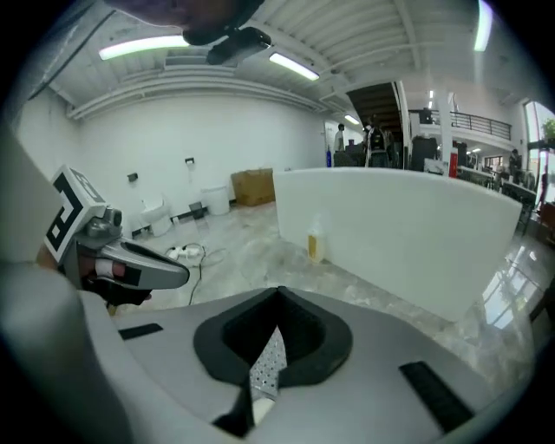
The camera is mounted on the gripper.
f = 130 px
If I'm looking through this camera, how far away is the yellow bottle seen at (313, 243)?
Answer:
About 0.79 m
How much is the distance from point (261, 169) to the yellow bottle seen at (313, 243)?
Answer:
About 1.84 m
i need the depth for point (218, 247)
Answer:
About 1.15 m
